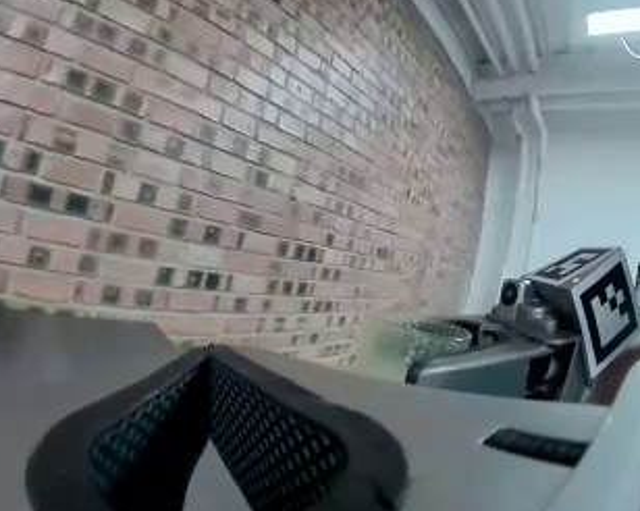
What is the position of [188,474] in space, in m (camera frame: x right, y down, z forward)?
(-0.038, 0.076, 0.093)

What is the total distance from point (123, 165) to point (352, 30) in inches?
39.37

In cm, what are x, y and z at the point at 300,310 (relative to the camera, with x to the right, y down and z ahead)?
(-6.3, 18.8, 110.2)

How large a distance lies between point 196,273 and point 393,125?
3.572 feet

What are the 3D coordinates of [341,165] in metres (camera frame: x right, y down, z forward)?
(0.086, -0.315, 1.107)

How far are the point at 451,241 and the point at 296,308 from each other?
5.331ft

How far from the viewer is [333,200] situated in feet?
3.635

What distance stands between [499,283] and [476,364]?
3204 mm

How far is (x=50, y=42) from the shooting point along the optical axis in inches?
13.55

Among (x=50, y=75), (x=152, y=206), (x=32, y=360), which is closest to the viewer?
(x=32, y=360)

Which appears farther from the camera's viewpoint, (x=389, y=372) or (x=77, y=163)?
(x=77, y=163)

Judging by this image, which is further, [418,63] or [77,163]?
[418,63]

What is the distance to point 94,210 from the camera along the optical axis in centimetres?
51.0

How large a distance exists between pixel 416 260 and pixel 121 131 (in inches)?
64.18

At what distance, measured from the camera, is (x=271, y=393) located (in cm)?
8.2

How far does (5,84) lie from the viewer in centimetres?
30.7

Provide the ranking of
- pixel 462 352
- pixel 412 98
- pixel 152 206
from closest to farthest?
pixel 462 352 < pixel 152 206 < pixel 412 98

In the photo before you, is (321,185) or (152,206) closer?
(152,206)

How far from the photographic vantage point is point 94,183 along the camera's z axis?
0.496 meters

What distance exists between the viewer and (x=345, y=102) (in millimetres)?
1063

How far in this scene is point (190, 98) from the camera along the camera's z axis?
0.610 meters

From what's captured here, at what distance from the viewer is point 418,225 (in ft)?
5.768

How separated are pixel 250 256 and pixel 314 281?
323 mm
